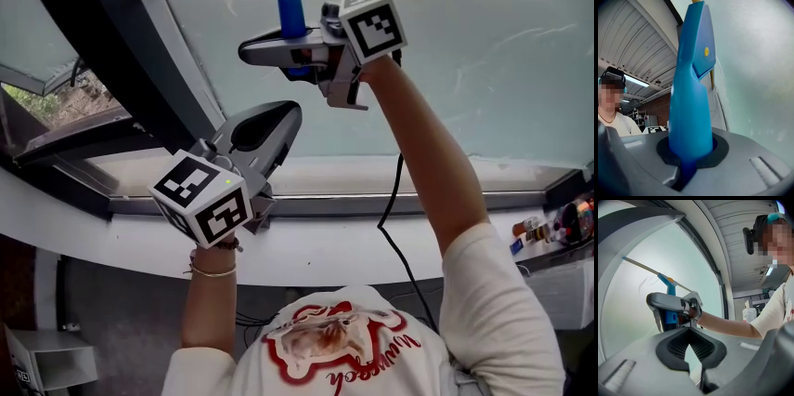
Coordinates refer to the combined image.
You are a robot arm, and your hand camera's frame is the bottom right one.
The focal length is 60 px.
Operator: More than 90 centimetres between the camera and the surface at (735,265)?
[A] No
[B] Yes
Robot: [B]
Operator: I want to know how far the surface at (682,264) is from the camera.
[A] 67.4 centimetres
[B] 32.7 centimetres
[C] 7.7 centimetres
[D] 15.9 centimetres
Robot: [B]
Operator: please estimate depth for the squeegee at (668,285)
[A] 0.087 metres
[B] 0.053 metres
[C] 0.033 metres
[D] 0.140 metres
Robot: [D]
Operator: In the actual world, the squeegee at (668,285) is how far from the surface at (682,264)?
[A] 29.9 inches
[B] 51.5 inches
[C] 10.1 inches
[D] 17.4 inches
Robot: [C]
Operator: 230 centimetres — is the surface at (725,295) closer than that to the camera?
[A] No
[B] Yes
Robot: [B]
